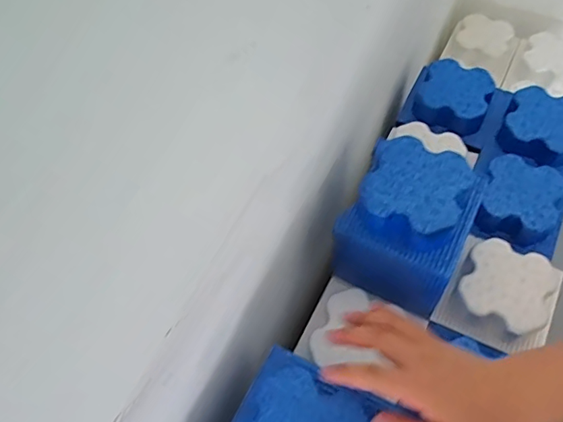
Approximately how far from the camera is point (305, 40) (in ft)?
4.284

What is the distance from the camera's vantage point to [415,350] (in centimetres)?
42.9

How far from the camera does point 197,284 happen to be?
3.426 feet

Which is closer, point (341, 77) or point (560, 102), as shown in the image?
point (560, 102)

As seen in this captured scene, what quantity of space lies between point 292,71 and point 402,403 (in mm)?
1090

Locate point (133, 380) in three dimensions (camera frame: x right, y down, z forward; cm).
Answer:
(-25.7, 29.5, 89.9)

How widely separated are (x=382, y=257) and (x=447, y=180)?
120 mm

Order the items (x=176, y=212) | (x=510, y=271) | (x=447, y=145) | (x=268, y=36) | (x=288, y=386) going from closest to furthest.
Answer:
(x=288, y=386) < (x=510, y=271) < (x=447, y=145) < (x=176, y=212) < (x=268, y=36)

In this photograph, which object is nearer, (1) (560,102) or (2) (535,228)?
(2) (535,228)

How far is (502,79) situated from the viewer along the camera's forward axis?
1091mm

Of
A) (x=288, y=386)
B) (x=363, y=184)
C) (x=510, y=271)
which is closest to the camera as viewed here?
(x=288, y=386)

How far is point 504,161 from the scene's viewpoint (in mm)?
764

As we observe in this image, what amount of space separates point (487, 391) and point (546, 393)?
4.5 cm

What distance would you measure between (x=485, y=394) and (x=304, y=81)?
110.9 cm

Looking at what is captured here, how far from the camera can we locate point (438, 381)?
412 millimetres

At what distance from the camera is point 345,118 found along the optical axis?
4.914ft

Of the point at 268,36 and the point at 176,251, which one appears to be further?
the point at 268,36

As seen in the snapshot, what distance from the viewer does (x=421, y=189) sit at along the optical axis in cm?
56.9

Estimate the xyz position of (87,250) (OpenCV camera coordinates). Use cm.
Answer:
(-37.2, 7.6, 99.9)

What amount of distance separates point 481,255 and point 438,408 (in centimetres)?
33.7

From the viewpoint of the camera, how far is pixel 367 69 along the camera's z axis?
1405 millimetres

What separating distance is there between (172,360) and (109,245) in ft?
0.846

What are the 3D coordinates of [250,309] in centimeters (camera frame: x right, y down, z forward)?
(-6.4, 20.6, 106.5)
